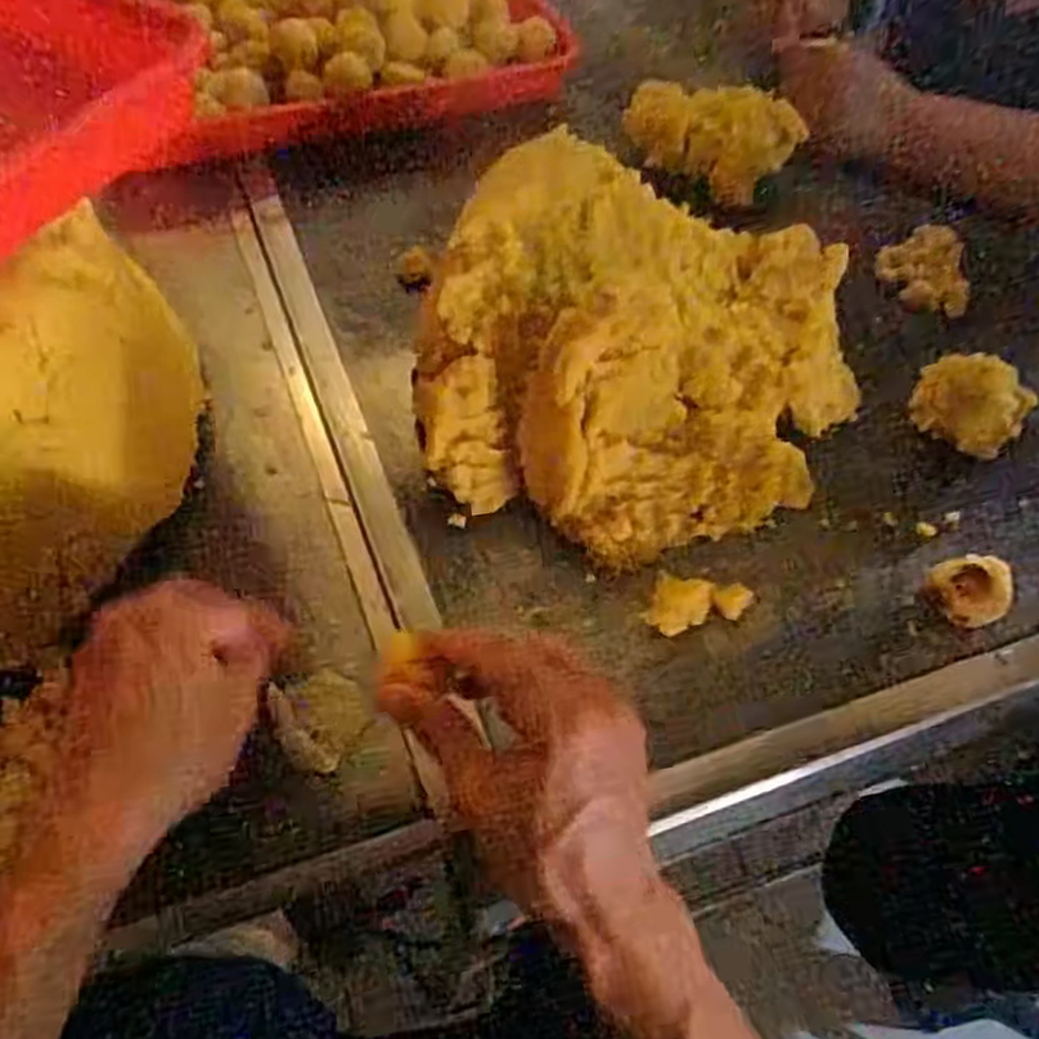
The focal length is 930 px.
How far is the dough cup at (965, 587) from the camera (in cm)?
51.4
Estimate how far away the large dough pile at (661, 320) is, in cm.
54.2
